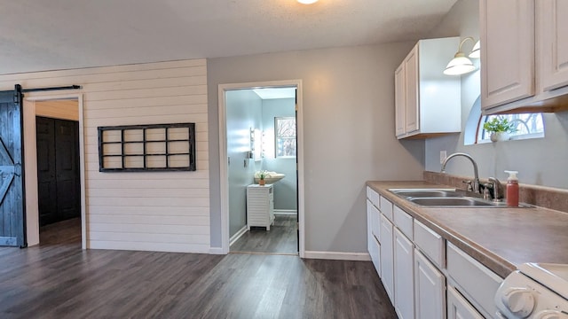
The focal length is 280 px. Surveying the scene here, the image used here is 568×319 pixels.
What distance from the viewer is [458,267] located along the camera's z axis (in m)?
1.03

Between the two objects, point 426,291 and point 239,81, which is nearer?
point 426,291

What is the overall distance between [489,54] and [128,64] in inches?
150

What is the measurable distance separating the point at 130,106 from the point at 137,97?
0.51ft

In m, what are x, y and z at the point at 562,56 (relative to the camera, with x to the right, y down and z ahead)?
(0.94, -0.35, 0.95)

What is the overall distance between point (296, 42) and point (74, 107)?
514cm

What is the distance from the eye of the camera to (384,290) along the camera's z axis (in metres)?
2.50

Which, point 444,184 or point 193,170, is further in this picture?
point 193,170

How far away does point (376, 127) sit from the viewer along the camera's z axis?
3.16 metres

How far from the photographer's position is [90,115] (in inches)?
147

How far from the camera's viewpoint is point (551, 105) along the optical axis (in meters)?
1.23

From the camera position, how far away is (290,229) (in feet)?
14.9

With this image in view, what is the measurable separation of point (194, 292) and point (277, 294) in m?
0.74

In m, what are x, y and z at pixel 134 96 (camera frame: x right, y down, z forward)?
(-1.93, -0.82, 3.62)

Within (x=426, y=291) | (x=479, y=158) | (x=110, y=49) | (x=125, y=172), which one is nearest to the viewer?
(x=426, y=291)

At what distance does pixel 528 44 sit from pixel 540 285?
957 mm

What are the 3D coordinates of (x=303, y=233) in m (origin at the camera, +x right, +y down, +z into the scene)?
(0.22, 0.87, 3.28)

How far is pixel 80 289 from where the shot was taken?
2607 millimetres

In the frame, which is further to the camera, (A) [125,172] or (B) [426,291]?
(A) [125,172]

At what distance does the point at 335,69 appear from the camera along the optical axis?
3.21 metres

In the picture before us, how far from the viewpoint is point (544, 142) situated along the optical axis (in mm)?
1441

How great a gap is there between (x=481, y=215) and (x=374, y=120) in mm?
1973

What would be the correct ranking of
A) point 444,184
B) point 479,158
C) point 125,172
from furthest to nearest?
point 125,172
point 444,184
point 479,158
